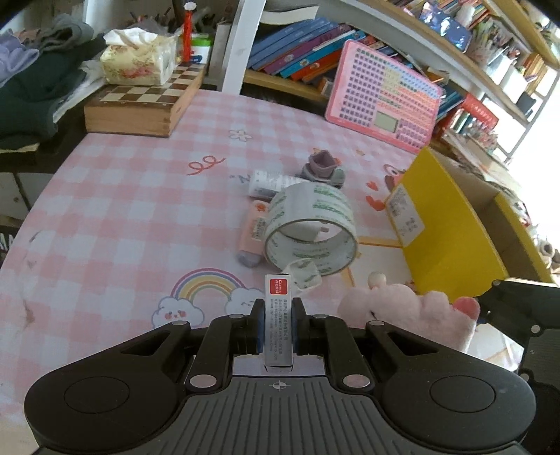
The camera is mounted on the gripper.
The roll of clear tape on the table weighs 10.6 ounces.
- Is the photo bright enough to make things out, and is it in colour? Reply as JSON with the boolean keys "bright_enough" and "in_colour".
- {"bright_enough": true, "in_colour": true}
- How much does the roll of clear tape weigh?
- 10.6 ounces
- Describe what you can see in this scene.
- A table with a pink checked covering holds a big roll of clear tape, a soft pink toy, a yellow cardboard box and a few small items. Shelves with books and a pink-framed grid panel are at the back, and folded clothes are at the upper left. Black gripper parts reach in from the bottom of the view.
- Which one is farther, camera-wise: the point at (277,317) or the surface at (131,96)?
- The surface at (131,96)
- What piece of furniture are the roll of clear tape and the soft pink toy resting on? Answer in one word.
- Table
